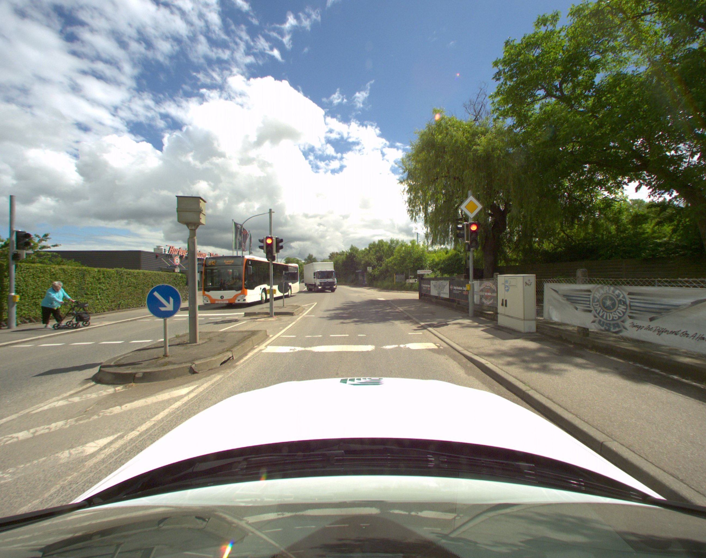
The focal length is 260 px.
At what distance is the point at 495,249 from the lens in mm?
19979

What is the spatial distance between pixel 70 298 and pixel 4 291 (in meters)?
1.66

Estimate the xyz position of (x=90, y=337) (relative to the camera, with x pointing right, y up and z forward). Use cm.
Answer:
(-767, -169, 756)

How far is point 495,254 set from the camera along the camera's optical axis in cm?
2009

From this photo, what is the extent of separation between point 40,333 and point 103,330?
141cm

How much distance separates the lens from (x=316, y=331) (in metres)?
7.50

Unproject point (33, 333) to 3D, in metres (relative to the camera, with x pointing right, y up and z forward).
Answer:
(-9.73, -1.65, 7.91)

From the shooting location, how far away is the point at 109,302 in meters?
12.2

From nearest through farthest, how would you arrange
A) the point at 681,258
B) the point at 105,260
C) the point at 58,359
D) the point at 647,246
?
the point at 58,359 < the point at 681,258 < the point at 647,246 < the point at 105,260

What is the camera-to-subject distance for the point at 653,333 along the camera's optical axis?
151 inches

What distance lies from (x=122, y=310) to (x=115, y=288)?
1.14 m

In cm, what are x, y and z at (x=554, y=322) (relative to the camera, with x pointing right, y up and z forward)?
(424, -96, 569)

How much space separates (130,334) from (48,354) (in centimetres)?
213

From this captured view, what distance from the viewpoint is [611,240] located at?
13.6 meters

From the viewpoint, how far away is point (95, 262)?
24507mm

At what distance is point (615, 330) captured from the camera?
14.4 ft

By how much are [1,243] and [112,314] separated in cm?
1174

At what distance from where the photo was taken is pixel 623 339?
4964mm

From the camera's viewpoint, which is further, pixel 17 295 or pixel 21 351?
pixel 17 295

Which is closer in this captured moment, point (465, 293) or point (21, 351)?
point (21, 351)

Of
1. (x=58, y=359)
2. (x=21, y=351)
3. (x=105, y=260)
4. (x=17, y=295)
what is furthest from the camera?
(x=105, y=260)

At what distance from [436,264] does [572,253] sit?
20235 millimetres

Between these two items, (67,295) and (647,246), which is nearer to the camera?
(67,295)
